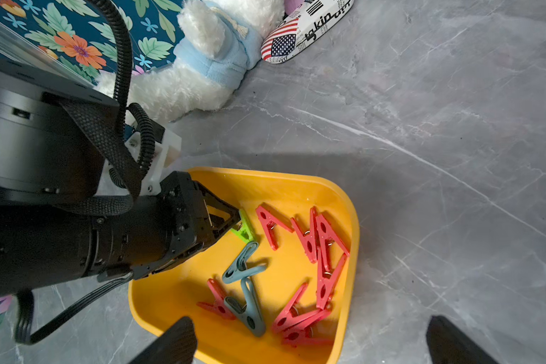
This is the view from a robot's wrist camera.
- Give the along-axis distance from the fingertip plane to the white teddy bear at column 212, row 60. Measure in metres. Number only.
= 0.30
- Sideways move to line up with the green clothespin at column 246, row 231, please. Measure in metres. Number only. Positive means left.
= 0.07
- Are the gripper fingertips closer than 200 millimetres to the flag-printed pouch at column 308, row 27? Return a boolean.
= false
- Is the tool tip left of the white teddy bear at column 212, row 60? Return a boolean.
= false
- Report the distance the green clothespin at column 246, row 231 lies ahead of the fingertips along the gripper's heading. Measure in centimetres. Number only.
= 18
